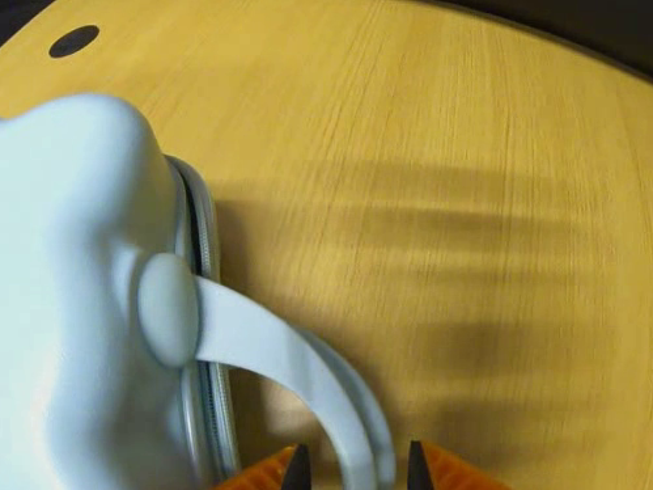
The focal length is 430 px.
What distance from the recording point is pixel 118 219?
3.88 inches

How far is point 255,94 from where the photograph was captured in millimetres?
281

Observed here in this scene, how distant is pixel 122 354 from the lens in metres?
0.085

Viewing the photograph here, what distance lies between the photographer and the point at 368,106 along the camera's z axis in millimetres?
279

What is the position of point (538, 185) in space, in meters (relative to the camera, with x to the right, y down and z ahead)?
(0.143, -0.049, 0.258)

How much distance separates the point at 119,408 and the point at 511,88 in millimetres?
347

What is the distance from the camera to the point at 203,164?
0.251 m

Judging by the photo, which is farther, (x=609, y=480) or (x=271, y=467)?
(x=609, y=480)

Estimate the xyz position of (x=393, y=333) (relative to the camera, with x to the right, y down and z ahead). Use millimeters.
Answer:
(34, 52, 211)

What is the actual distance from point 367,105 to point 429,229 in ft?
0.375

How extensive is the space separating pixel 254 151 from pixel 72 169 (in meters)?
0.170

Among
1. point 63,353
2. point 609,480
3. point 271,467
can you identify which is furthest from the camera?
point 609,480

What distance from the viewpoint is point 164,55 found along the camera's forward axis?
1.009ft

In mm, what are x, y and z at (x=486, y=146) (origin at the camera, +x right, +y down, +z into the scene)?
(108, -80, 268)

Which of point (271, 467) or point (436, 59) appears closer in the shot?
point (271, 467)

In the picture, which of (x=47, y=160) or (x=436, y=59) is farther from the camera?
(x=436, y=59)

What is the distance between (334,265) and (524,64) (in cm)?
27.6

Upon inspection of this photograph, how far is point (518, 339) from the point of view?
0.211m

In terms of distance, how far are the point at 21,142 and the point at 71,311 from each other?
66mm

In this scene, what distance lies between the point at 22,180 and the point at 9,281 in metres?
0.033

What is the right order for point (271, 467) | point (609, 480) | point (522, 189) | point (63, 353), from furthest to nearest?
point (522, 189) > point (609, 480) > point (271, 467) > point (63, 353)

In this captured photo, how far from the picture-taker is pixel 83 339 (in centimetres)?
7.8

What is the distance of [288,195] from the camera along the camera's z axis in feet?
0.799
